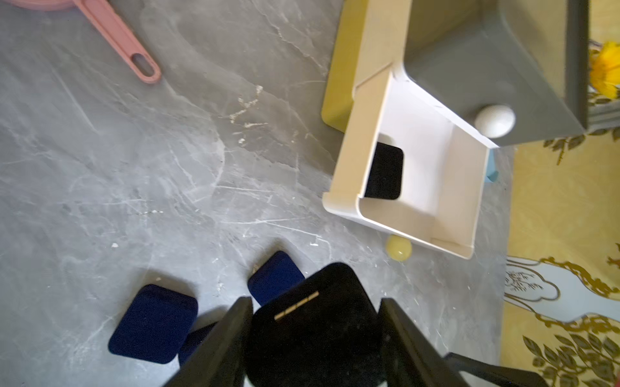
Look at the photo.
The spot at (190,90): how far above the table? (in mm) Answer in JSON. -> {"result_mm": 0}
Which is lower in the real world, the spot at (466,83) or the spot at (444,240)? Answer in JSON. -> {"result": "spot at (444,240)"}
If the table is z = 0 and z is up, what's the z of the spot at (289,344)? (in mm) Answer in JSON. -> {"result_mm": 199}
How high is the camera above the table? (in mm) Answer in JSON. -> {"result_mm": 276}
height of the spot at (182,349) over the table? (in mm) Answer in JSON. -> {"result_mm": 15}
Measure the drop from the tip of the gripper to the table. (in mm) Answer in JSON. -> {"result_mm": 191}
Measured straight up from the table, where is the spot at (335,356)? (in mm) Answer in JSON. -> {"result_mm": 208}
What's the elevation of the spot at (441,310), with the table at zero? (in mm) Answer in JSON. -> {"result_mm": 0}
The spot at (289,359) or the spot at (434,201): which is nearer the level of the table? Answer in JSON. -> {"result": "spot at (434,201)"}
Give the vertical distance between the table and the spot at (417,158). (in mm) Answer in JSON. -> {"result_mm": 82}
